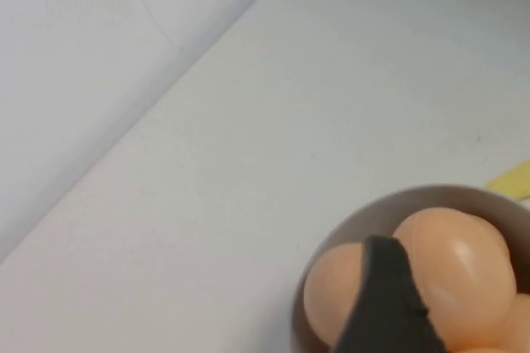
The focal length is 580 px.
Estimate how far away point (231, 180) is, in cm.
36.2
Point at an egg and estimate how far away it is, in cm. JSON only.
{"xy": [461, 268], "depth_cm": 18.4}
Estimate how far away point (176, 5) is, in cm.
43.5
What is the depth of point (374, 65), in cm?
36.9
